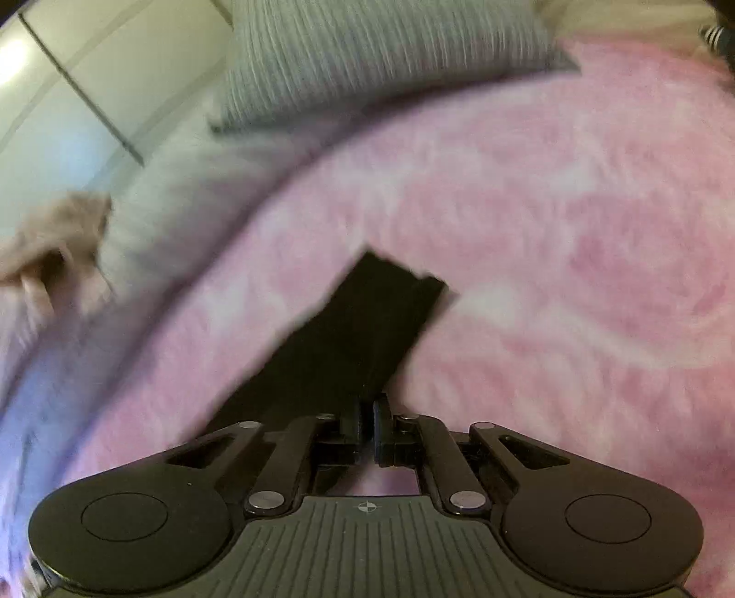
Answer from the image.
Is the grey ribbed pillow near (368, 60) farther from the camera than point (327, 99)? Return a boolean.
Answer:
false
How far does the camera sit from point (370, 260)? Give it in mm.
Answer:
213 mm
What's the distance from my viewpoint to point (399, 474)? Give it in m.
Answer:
0.129 m
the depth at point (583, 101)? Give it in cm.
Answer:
18.9 cm
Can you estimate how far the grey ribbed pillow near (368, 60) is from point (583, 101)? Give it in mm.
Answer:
205 mm
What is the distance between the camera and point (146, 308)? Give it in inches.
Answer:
13.3 in
